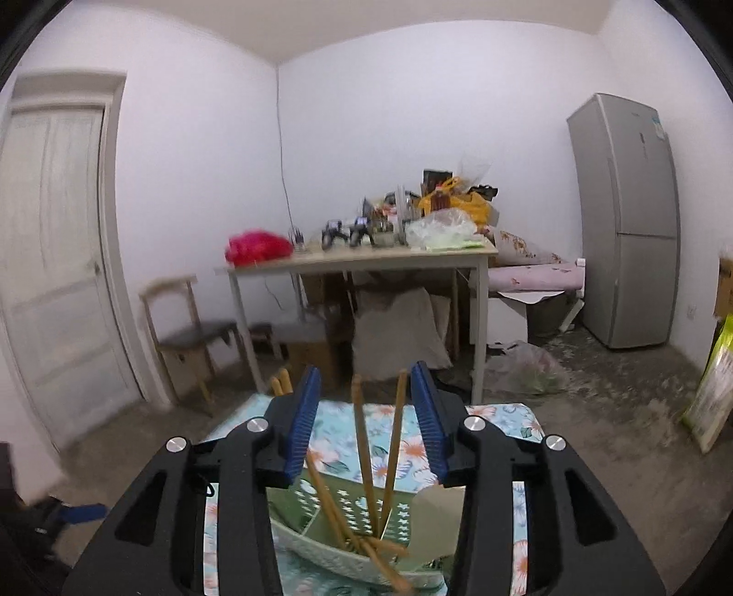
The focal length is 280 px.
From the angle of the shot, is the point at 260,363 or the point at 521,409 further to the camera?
the point at 260,363

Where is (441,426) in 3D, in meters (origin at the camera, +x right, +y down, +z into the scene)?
(0.024, 0.037, 0.078)

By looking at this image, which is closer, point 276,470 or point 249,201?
point 276,470

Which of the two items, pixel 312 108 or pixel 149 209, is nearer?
pixel 149 209

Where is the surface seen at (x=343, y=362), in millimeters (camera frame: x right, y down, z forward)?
(-107, 322, 1506)

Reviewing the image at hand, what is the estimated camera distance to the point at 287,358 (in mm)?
1897

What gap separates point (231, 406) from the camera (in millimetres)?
1341

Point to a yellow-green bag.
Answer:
[710, 389]

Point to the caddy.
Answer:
(339,504)

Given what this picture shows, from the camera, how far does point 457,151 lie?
6.044ft

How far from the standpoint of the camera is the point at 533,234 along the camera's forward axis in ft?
5.92

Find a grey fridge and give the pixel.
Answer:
(628, 220)

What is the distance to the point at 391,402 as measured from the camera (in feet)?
4.28

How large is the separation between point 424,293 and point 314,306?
0.63 metres

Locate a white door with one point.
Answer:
[51, 256]

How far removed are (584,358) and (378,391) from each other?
1284mm

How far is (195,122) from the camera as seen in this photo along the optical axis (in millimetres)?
1421

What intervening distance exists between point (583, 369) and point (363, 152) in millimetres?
2227

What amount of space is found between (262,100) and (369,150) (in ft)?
3.88

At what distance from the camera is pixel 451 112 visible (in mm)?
1761

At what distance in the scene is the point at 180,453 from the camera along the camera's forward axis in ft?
0.20
